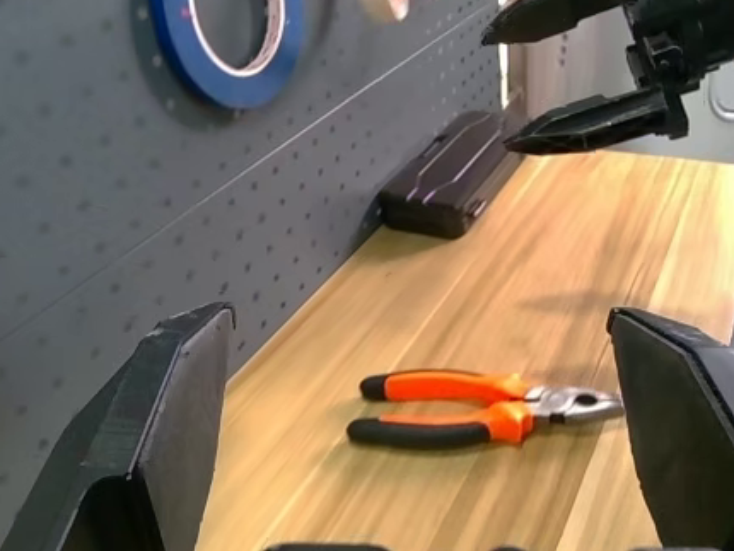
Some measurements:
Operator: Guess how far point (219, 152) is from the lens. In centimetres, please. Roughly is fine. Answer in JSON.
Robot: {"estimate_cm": 41}
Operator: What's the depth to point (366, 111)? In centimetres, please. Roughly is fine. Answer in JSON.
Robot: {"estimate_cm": 55}
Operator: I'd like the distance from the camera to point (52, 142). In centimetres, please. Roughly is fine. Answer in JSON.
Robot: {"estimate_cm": 32}
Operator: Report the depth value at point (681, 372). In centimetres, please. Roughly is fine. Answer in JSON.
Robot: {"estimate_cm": 10}
